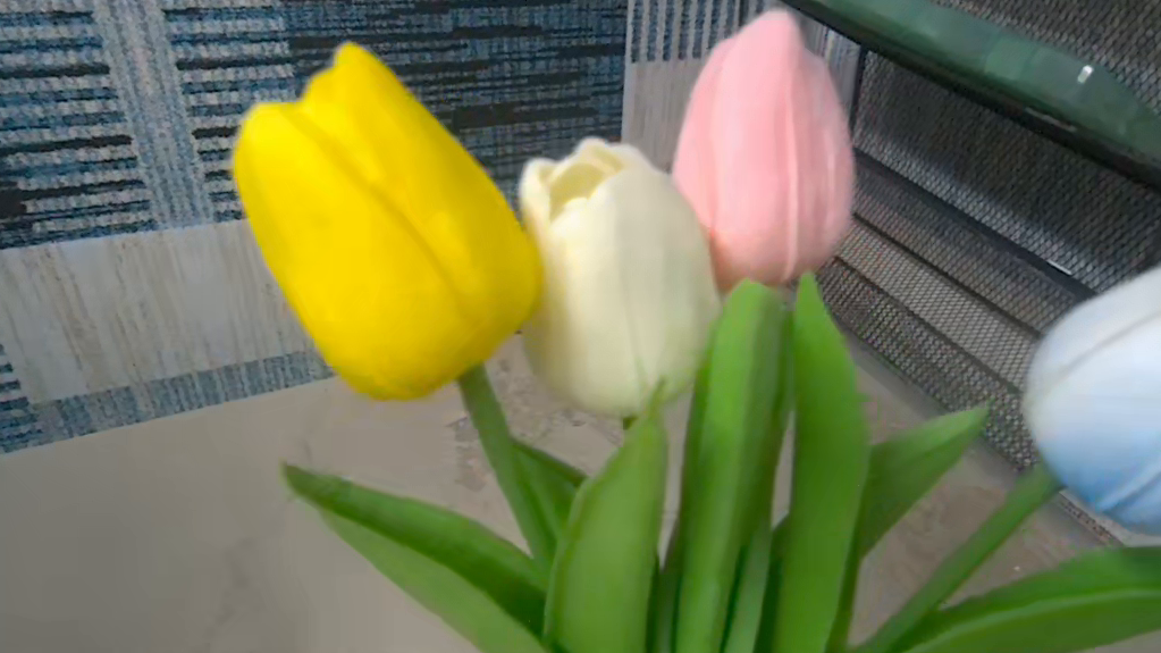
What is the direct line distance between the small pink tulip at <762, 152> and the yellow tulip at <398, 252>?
Estimated: 6.1 cm.
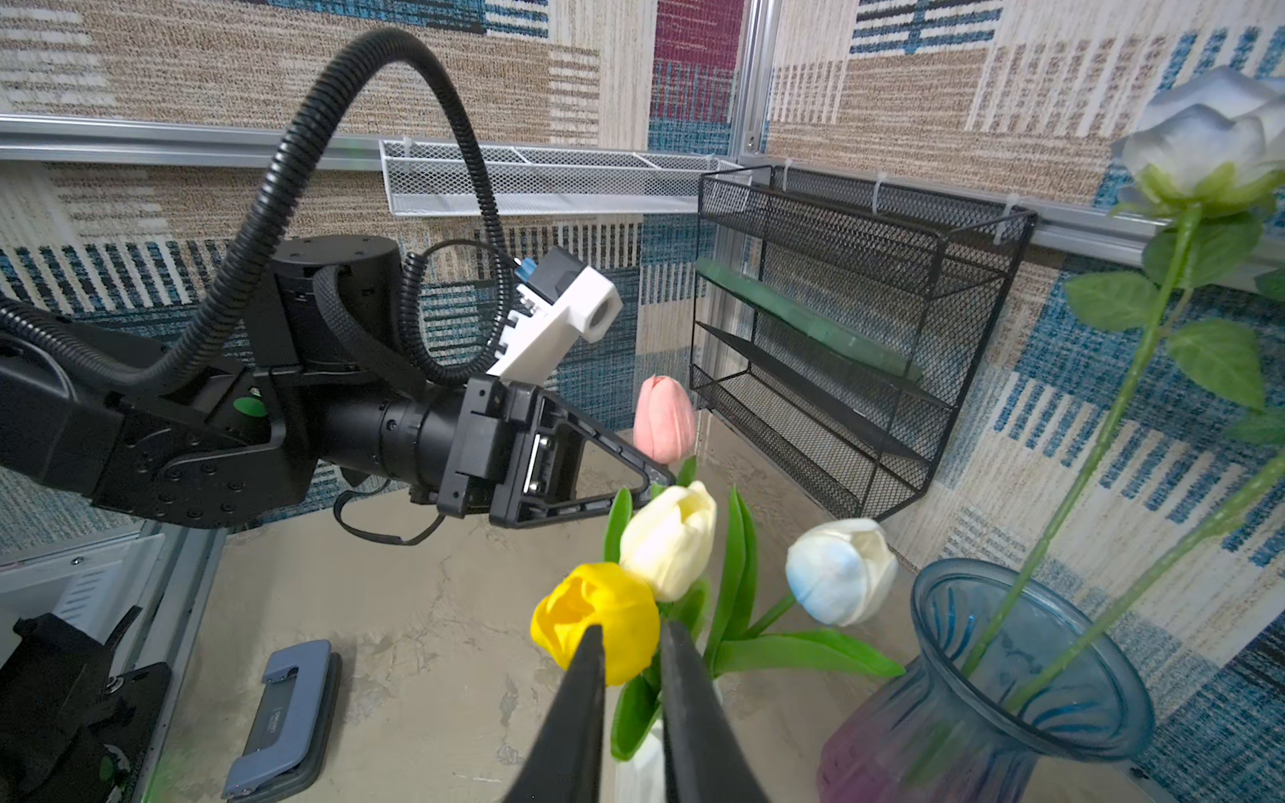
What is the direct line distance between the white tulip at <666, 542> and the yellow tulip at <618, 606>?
Estimated: 2.7 cm.
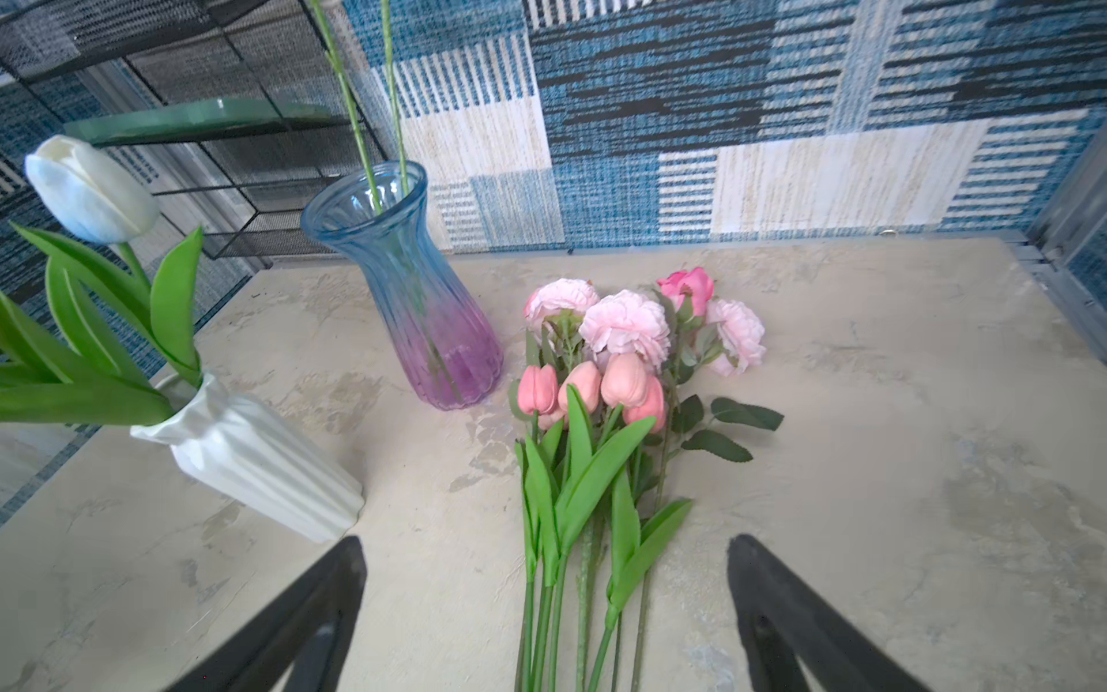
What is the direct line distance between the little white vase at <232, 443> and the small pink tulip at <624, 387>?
Estimated: 28.5 cm.
